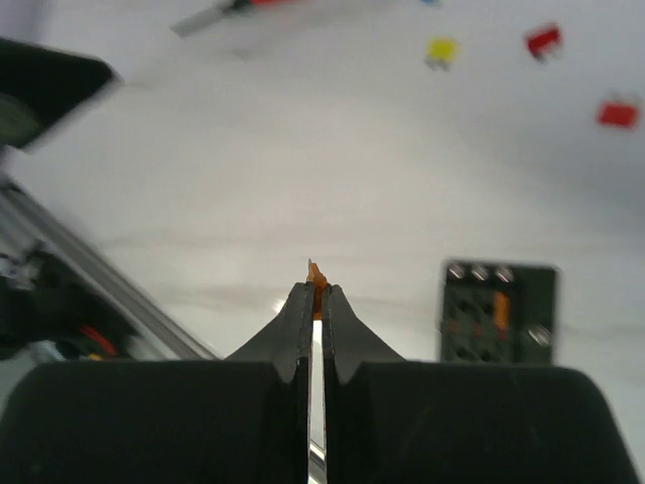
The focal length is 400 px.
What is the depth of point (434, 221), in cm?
28.9
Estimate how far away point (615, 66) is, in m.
0.240
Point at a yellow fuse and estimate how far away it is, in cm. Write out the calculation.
Pixel: (441, 52)
Opposite edges: (426, 53), (458, 53)
Size in the image = 458 - 426 = 32 px
Real size ≈ 2.2 cm
Distance = focal length × real size / size in the image = 400 × 2.2 / 32 = 27.5 cm
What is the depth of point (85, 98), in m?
0.217
